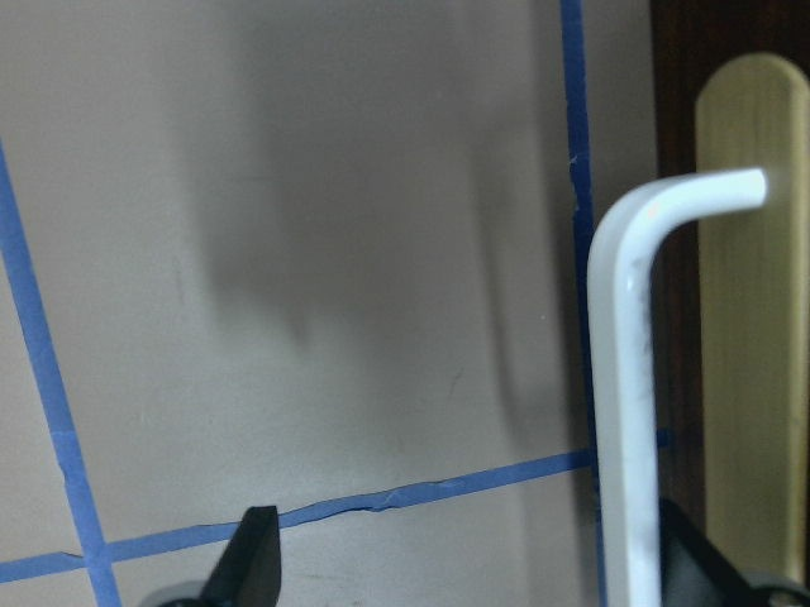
the white handle at (x=630, y=233) left/right of gripper:
right
